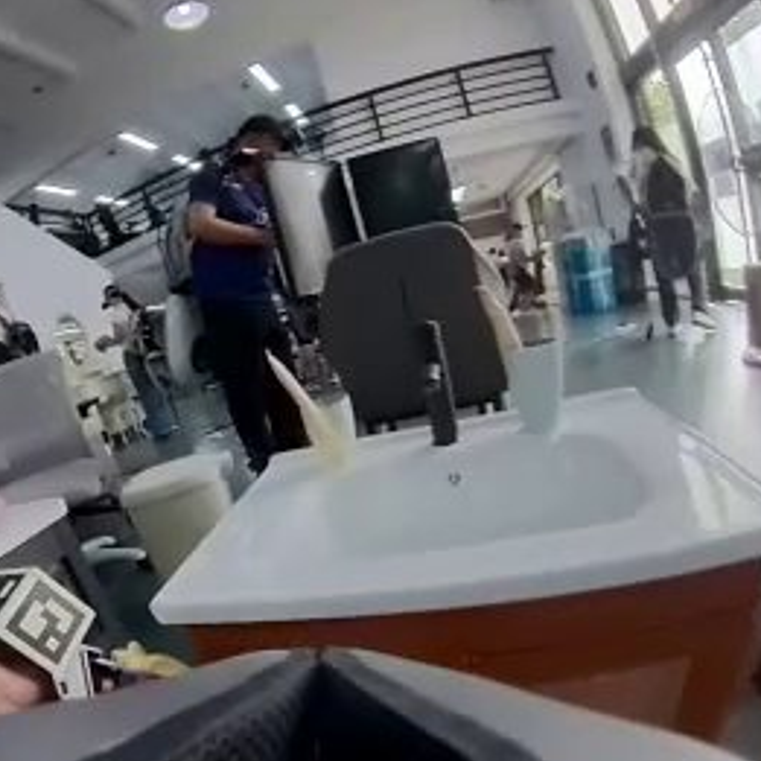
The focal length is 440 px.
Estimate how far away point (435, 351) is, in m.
0.594
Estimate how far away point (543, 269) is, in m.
5.156
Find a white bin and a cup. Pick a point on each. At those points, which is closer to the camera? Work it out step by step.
White bin: pixel (176, 505), depth ≈ 110.7 cm
Cup: pixel (532, 365), depth ≈ 54.6 cm
Comparison: 54.6 < 110.7
Closer to the camera: cup
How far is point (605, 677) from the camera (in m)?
0.355
